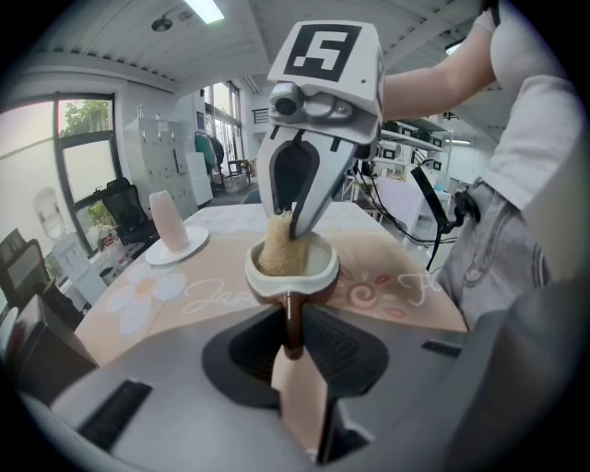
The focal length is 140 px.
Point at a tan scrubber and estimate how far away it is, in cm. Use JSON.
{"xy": [281, 258], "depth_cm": 12.9}
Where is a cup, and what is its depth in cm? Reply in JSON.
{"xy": [169, 223], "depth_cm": 22.8}
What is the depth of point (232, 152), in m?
3.86
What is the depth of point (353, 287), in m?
0.17
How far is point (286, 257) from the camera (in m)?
0.13
